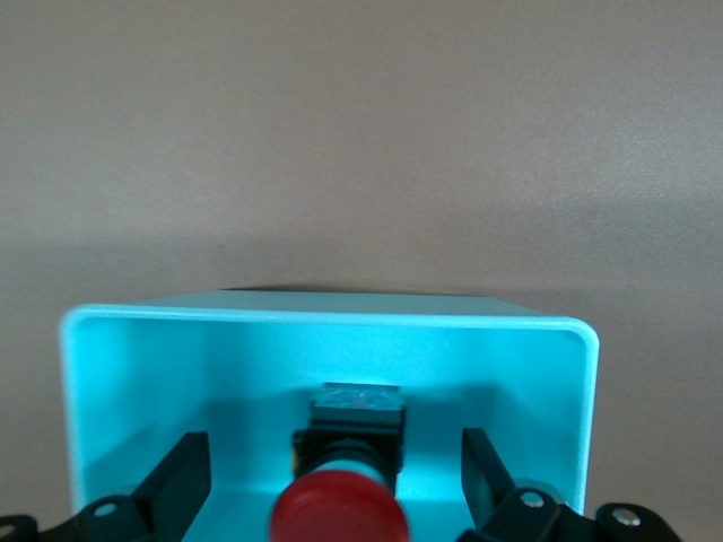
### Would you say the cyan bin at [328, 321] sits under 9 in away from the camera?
Yes

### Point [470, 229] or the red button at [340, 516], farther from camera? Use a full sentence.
Of point [470, 229] and the red button at [340, 516], the one farther from the camera is point [470, 229].

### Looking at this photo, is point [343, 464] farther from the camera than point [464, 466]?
No

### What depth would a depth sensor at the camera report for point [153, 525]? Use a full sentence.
The estimated depth of point [153, 525] from the camera is 4.4 in.

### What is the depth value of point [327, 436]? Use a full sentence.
The camera sees point [327, 436] at a depth of 5.9 in.

